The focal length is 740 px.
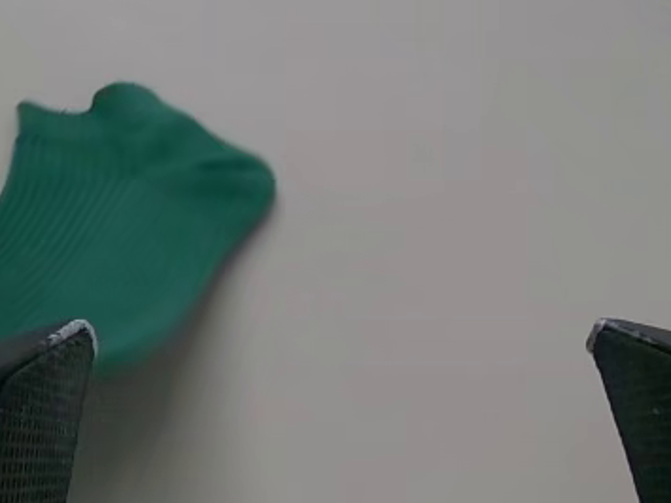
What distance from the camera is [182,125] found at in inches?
12.61

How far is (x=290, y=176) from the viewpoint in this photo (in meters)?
0.324

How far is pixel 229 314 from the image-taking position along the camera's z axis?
255 millimetres

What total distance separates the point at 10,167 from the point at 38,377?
0.222 m

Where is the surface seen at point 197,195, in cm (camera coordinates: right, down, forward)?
(-5.5, -2.2, 29.4)

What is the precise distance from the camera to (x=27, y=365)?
0.077 metres

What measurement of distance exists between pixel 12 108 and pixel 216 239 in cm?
11.1

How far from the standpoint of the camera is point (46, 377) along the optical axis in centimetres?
8.2

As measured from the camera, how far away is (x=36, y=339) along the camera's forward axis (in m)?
0.086

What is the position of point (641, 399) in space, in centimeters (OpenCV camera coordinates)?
(3.7, 1.8, 9.3)

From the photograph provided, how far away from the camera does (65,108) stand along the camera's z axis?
0.316 meters

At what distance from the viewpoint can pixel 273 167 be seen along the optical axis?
12.81 inches

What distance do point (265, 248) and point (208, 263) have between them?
0.027 metres

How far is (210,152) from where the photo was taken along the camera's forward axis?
0.313 metres

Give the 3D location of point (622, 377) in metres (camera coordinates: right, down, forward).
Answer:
(0.037, 0.016, 0.098)

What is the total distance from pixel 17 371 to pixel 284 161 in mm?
263
